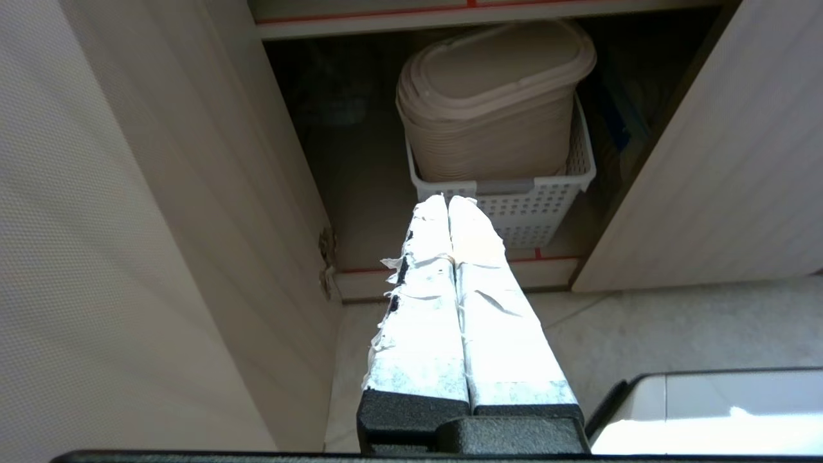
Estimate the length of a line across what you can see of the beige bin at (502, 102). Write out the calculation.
Physical size ≈ 22.0 cm
Endpoints: (398, 111), (572, 96)
Apparent size = sqrt((572 - 398)^2 + (111 - 96)^2) = 175 px
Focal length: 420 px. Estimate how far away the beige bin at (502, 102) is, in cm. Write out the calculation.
Distance = focal length * physical size / apparent size = 420 * 22.0 / 175 = 52.8 cm
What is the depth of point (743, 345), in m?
0.692
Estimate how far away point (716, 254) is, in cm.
62.4
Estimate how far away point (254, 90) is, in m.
0.403
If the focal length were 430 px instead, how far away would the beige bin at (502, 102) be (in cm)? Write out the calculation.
Distance = focal length * physical size / apparent size = 430 * 22.0 / 175 = 54.1 cm
